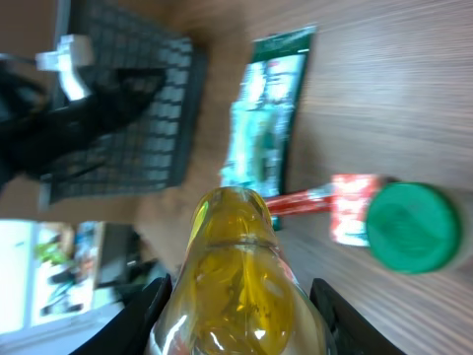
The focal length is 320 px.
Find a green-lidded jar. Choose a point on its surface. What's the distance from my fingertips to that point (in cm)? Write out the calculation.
Where the fingertips would meet: pixel (240, 294), depth ~ 9.5 cm
Green-lidded jar: pixel (432, 222), depth ~ 20.9 cm
Forward = object depth - fingertip depth = 20.9 - 9.5 = 11.4 cm
Right of the fingertips ~ 12.6 cm
Down from the fingertips ~ -0.5 cm
Total distance = sqrt(forward**2 + right**2 + down**2) = sqrt(11.4**2 + 12.6**2 + (-0.5)**2) = 17.0 cm
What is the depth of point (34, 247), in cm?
225.7
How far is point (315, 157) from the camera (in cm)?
41.0
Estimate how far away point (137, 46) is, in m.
0.60
